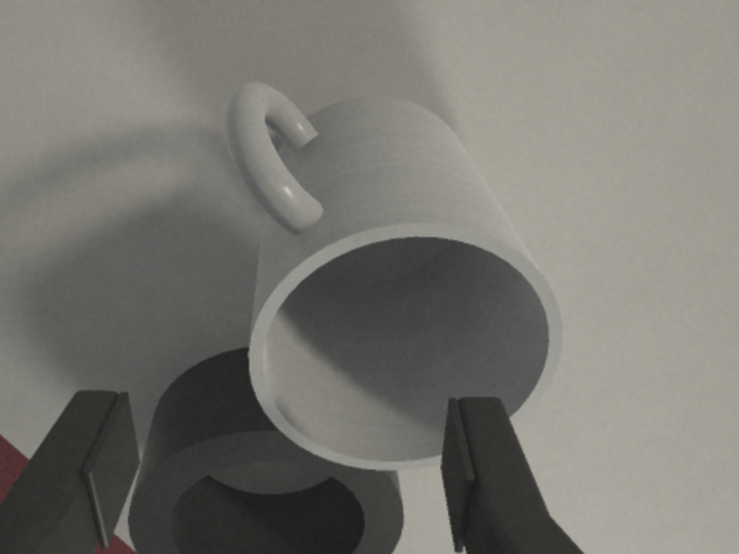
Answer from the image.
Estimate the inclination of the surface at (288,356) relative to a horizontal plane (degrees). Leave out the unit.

90

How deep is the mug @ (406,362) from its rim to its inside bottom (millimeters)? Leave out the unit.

89

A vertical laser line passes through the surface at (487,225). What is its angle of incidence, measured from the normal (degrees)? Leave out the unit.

90

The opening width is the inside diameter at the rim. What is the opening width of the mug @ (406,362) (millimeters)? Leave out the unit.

69

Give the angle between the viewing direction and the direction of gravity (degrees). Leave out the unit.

33

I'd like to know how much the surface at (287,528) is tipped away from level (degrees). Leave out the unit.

90

